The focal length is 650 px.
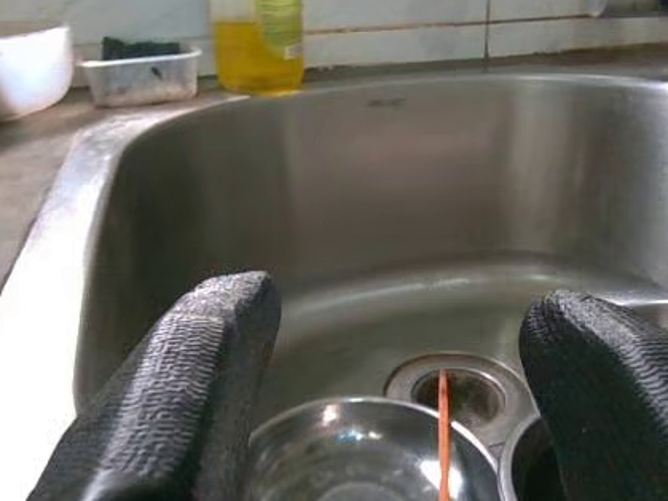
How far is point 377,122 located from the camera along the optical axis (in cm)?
54.9

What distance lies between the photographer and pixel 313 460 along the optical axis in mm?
416

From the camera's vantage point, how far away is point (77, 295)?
22.3 cm

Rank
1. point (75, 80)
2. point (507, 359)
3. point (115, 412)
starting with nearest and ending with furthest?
point (115, 412), point (75, 80), point (507, 359)

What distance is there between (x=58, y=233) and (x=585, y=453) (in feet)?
0.80

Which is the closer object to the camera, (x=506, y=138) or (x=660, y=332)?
(x=660, y=332)

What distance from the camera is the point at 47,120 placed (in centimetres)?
44.8

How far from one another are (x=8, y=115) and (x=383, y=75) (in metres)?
0.30

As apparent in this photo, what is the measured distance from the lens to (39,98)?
450 mm

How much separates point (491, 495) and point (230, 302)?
0.33m

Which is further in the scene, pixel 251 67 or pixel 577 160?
pixel 577 160

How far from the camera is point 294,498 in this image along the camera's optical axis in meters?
0.39

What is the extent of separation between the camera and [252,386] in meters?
0.09

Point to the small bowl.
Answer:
(362,495)

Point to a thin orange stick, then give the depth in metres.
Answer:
[442, 473], 0.386 metres

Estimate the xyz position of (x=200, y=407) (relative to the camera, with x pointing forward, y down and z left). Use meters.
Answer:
(0.065, 0.015, 0.013)

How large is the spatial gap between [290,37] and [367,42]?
0.353 ft

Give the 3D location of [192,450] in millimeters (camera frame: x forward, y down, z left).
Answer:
(62, 19, 13)

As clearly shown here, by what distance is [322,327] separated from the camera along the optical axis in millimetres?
558
